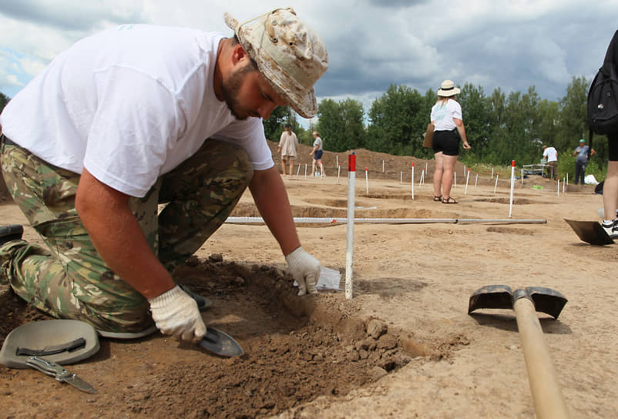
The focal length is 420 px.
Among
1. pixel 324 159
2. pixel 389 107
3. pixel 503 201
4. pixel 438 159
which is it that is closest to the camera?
pixel 438 159

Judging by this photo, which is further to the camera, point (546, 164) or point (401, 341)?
point (546, 164)

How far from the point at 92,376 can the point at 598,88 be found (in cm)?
402

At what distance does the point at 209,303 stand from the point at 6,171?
1061mm

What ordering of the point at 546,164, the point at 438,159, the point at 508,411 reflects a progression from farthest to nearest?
the point at 546,164
the point at 438,159
the point at 508,411

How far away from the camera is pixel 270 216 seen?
7.06 feet

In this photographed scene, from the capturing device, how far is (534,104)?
43.0 m

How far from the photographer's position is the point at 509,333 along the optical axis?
1.72 meters

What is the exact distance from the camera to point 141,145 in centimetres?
132

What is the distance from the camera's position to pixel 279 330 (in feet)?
6.61

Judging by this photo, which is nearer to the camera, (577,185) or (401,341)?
(401,341)

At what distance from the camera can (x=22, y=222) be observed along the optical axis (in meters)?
3.97

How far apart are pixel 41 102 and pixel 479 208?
20.1ft

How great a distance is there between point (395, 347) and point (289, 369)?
0.44 metres

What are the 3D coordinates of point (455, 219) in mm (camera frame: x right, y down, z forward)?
(1675, 119, 4859)

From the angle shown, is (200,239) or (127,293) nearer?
(127,293)

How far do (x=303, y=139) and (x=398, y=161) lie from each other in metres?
31.6

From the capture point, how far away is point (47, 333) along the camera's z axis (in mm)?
1644

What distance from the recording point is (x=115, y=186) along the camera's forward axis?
1.31 m

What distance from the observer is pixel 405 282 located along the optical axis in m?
2.41

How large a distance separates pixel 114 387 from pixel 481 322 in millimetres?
1463

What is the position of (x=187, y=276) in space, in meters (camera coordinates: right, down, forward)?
(-0.75, 0.41, 2.61)

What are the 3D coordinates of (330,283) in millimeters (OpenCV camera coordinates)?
(121, 405, 2332)
